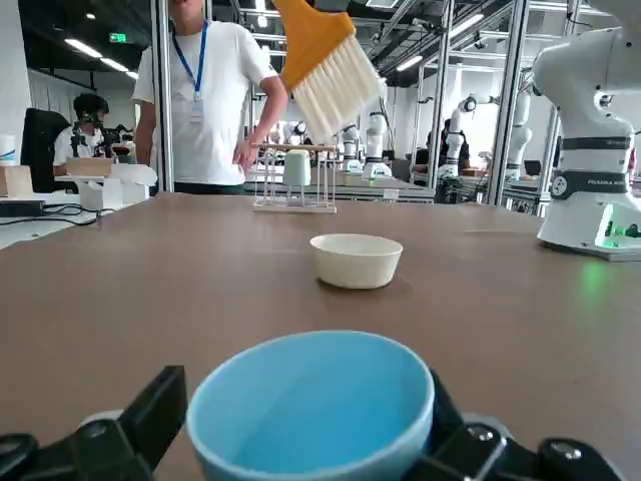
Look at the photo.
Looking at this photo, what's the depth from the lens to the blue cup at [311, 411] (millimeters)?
152 millimeters.

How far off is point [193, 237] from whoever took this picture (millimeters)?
Approximately 703 millimeters.

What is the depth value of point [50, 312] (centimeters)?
Close to 36.9 centimeters.

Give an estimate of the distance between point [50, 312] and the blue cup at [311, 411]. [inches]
~13.2 inches

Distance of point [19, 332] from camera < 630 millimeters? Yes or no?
Yes

